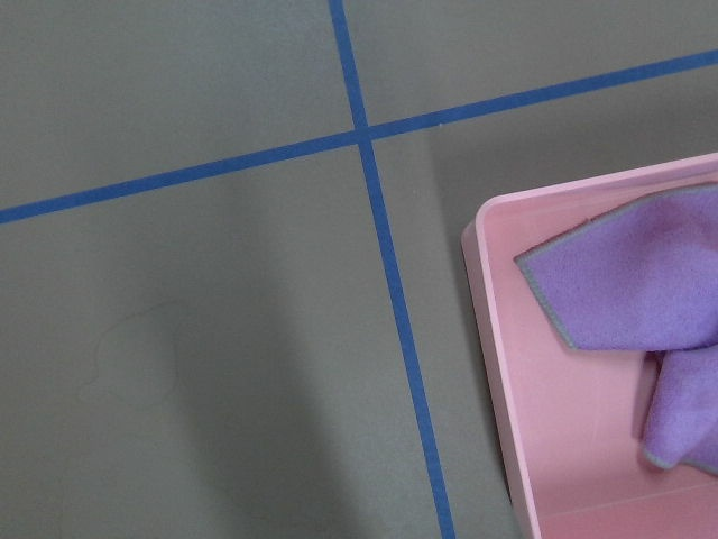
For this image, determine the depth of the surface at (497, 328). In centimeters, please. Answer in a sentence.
Looking through the camera, the surface at (497, 328) is about 28.0 cm away.

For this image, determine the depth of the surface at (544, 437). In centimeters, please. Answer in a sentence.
Looking through the camera, the surface at (544, 437) is about 37.9 cm away.

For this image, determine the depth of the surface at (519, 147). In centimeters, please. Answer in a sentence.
Looking through the camera, the surface at (519, 147) is about 38.0 cm away.

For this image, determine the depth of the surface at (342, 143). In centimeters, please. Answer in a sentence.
Looking through the camera, the surface at (342, 143) is about 38.1 cm away.

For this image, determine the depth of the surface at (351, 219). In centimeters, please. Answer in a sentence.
Looking through the camera, the surface at (351, 219) is about 38.2 cm away.

